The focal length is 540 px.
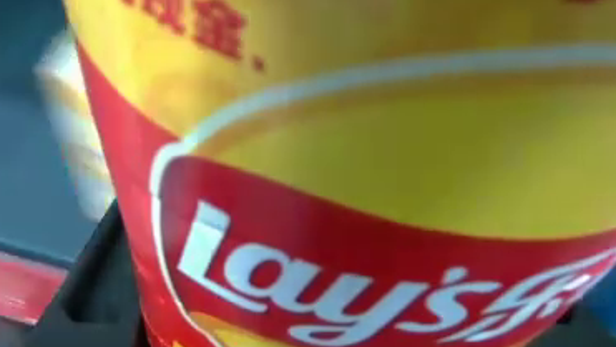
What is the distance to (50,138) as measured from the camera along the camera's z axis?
1.273ft

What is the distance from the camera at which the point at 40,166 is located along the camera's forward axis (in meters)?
0.372

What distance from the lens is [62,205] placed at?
1.161ft

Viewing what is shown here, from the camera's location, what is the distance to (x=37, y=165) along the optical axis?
1.223 feet
